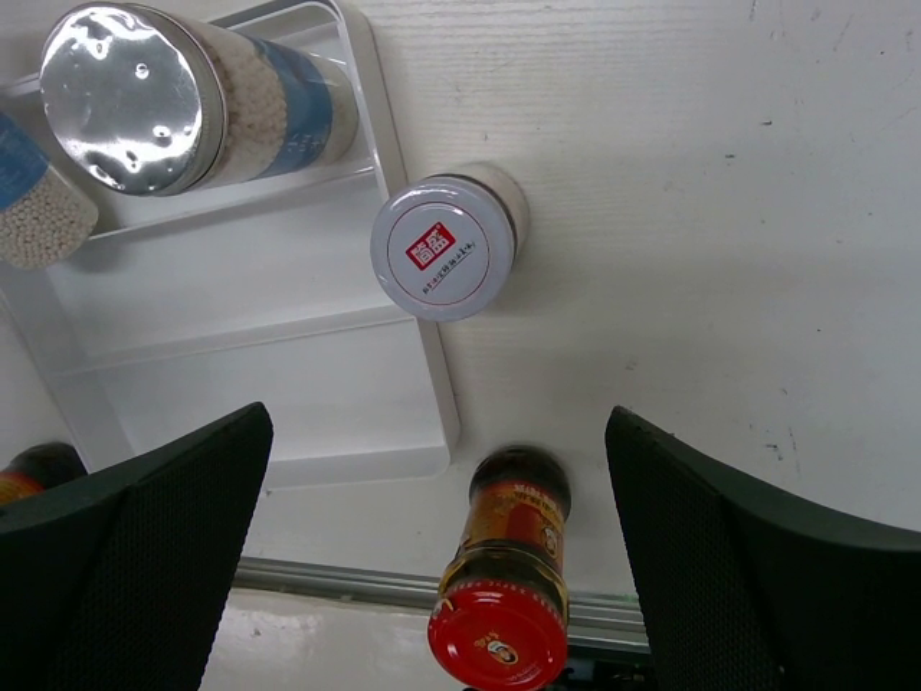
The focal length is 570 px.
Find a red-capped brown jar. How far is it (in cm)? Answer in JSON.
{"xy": [497, 625], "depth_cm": 25.5}
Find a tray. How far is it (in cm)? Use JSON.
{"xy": [206, 303], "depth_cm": 37.2}
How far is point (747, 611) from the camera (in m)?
0.074
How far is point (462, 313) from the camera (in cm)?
24.7
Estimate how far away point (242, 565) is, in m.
0.465
